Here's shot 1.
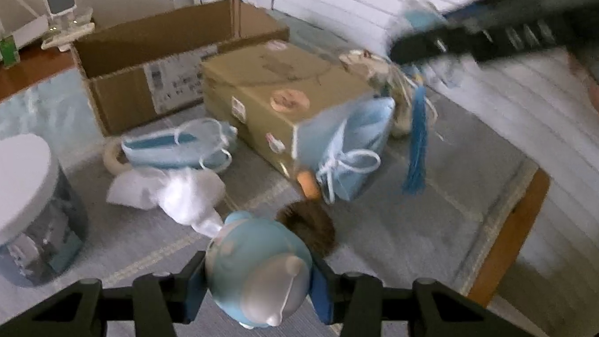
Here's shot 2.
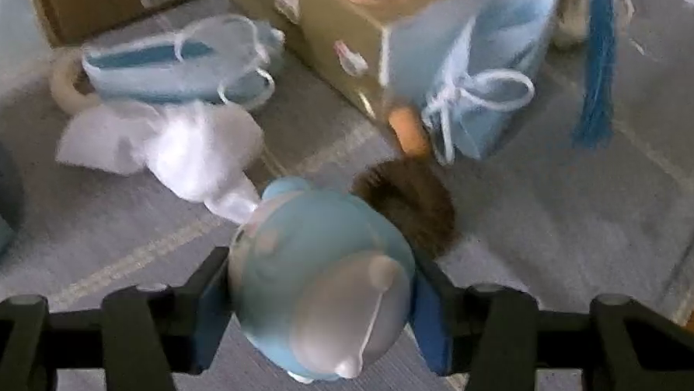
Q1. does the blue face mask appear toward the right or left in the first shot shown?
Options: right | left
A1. left

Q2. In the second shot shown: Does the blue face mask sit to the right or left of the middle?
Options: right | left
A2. left

